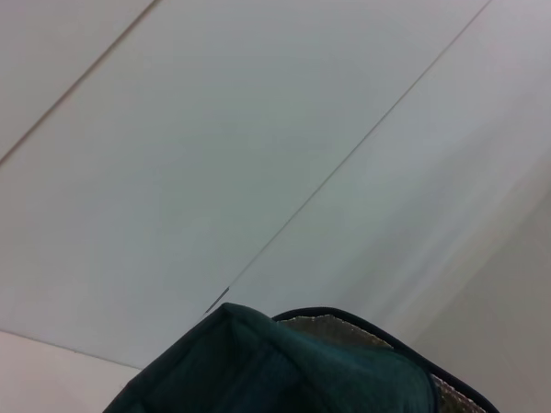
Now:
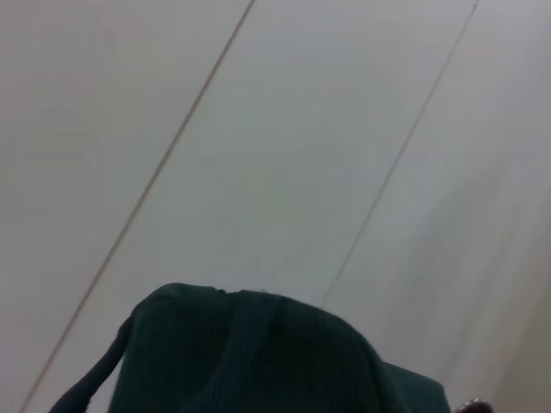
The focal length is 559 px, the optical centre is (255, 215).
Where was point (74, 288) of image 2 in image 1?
[0, 125]
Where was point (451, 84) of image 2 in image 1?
[482, 31]
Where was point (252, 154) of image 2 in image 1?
[258, 33]
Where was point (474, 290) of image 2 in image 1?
[420, 255]
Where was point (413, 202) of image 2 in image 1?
[400, 149]
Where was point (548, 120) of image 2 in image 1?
[549, 107]
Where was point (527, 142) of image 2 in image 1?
[523, 122]
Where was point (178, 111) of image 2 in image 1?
out of view
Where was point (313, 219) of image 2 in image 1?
[298, 134]
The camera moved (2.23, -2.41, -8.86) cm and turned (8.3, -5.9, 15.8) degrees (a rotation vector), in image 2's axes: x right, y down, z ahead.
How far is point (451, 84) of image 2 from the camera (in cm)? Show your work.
Match in image 1: (482, 31)
Lens distortion: small
Corrected for the turn = (482, 31) rotated by (-8.3, 5.9, -15.8) degrees = (491, 49)
Shift in x = 491 − 451 = 40 px
Pixels from centre = 491 − 255 = 236 px
Depth = (focal length × move right − pixels from centre × move ahead) / shift = (559 × 2.23 − 236 × (-8.86)) / 40 = (1246.57 − (-2090.96)) / 40 = 3337.53 / 40 = 83.4 cm
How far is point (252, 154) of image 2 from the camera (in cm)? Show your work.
Match in image 1: (258, 33)
Lens distortion: small
Corrected for the turn = (258, 33) rotated by (-8.3, 5.9, -15.8) degrees = (277, 116)
Shift in y = 116 − 154 = -38 px
Pixels from centre = 116 − 215 = -99 px
Depth = (focal length × move down − pixels from centre × move ahead) / shift = (559 × (-2.41) − (-99) × (-8.86)) / (-38) = (-1347.19 − 877.14) / (-38) = -2224.33 / (-38) = 58.5 cm
